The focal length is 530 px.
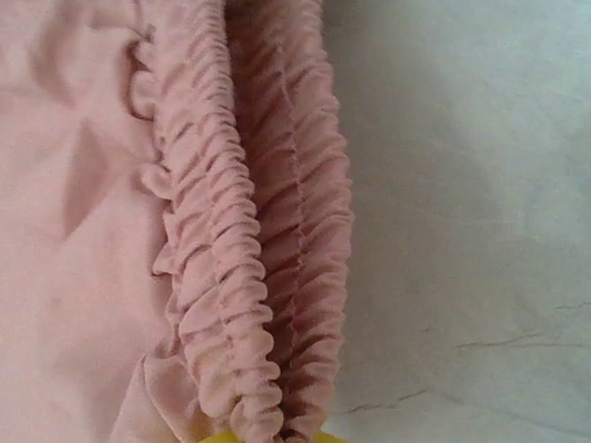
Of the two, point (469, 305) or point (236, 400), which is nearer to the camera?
point (236, 400)

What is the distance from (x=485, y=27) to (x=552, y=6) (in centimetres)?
1.5

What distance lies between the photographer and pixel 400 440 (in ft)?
0.515

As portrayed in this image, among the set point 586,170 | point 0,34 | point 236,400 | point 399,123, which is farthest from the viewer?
point 0,34

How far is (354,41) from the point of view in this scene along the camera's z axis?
0.153 m

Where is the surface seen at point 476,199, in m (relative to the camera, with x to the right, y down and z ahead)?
(0.047, -0.005, 0.141)

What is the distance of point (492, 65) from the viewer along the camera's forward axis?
137 millimetres

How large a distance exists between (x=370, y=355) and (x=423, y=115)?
71mm

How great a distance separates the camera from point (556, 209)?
0.132 m

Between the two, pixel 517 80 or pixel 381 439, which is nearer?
pixel 517 80

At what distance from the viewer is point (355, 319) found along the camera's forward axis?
0.527ft

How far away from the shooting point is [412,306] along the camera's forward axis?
152mm

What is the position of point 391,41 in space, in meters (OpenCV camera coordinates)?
(0.025, -0.048, 0.148)

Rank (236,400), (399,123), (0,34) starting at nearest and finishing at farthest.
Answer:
(236,400) < (399,123) < (0,34)

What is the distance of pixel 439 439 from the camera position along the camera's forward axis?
0.496 ft

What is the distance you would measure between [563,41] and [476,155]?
0.031 metres

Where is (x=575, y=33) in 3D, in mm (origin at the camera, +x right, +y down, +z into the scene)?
(64, -43, 128)

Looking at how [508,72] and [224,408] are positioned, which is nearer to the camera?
[224,408]

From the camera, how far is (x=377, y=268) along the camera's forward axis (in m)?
0.156

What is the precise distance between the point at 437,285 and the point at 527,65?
59mm

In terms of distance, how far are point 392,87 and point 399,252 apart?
4.5 cm

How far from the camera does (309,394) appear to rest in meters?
0.084

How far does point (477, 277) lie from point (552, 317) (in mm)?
20
